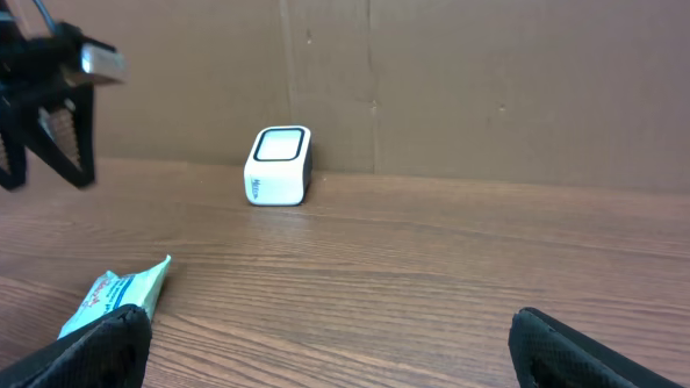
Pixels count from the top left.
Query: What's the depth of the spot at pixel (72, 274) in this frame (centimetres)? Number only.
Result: 43.9
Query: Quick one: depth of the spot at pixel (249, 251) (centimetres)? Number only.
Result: 46.2
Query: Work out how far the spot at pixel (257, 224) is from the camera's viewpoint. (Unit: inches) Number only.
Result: 20.5
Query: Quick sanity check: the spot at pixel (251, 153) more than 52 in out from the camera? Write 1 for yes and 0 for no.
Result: 0
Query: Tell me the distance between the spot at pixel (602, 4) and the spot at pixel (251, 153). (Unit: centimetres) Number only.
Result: 50.7
